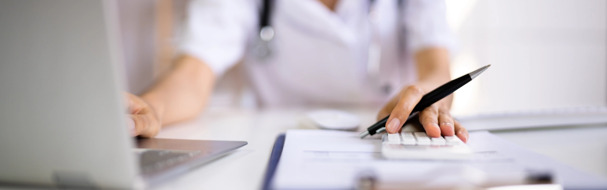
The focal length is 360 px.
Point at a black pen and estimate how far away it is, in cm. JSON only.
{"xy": [428, 100], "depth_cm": 35.6}
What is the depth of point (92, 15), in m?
0.20
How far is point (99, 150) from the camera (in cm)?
20.5
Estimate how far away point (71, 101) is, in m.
0.21
